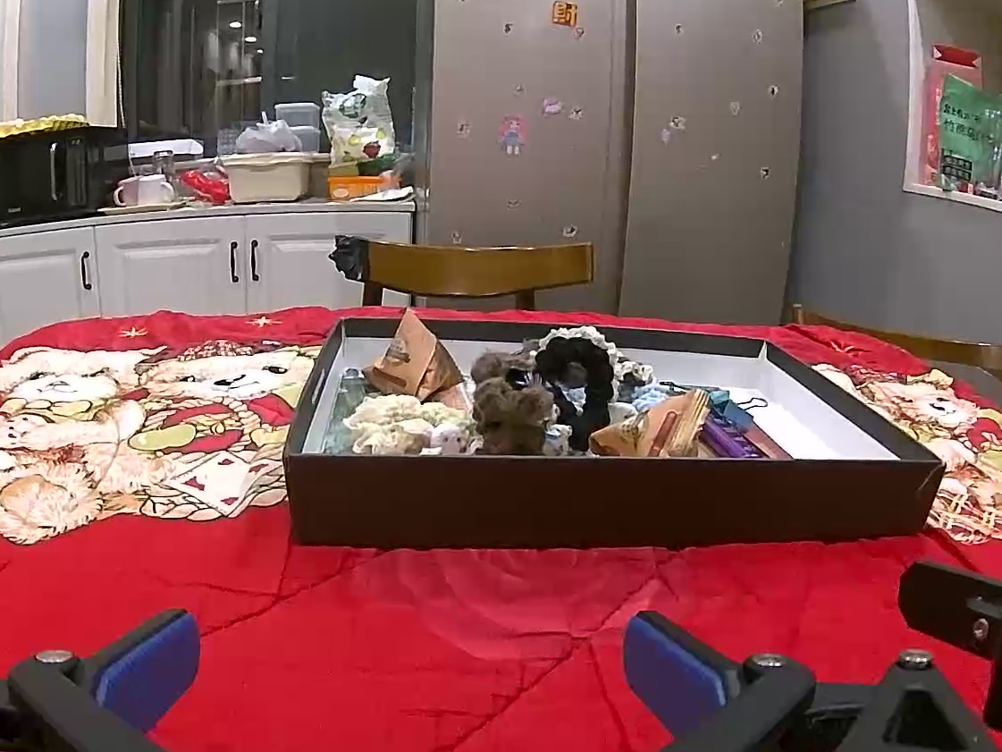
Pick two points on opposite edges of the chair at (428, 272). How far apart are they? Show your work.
True size ≈ 45.9 cm
Edge pixels: (337, 269), (592, 278)
Size in the image = √((592 − 337)² + (278 − 269)²) = 255 px
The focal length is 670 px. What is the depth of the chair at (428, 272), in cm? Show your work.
Distance = focal length × true size / size in the image = 670 × 45.9 / 255 = 120.6 cm
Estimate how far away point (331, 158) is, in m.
1.873
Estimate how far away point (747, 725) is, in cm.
7.4
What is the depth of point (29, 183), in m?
1.617
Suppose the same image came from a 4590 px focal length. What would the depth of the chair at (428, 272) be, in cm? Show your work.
Distance = focal length × true size / size in the image = 4590 × 45.9 / 255 = 826.2 cm
